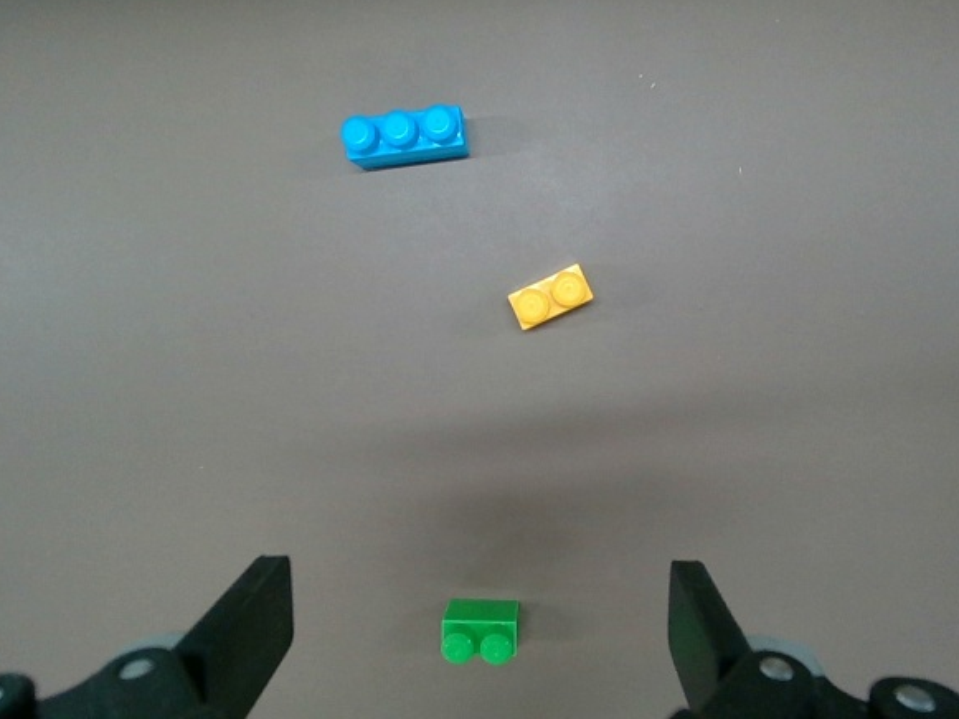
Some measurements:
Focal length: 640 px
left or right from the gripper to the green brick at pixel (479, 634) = Left.
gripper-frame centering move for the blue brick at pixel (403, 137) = 8 centimetres left, then 18 centimetres up.
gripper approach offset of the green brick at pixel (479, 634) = 34 centimetres.
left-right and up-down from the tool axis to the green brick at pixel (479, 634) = 3 centimetres left, then 22 centimetres down.
